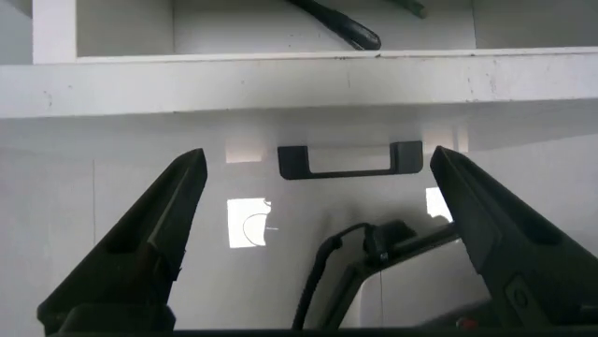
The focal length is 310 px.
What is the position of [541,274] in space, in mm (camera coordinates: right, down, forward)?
(57, 24, 70)

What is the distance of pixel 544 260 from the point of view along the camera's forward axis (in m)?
0.071

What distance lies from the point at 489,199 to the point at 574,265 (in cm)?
2.6

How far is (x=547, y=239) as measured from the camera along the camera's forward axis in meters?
0.077

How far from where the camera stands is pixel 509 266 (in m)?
0.078

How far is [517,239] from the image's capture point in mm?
76

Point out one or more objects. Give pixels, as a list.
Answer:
- handle (351, 174)

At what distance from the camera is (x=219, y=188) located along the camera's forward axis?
30.8 centimetres

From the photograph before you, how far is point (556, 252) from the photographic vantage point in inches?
2.83

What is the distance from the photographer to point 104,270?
0.242 feet

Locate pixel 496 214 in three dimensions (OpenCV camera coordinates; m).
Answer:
(0.056, 0.012, 0.085)

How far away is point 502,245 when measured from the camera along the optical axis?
8.0 centimetres
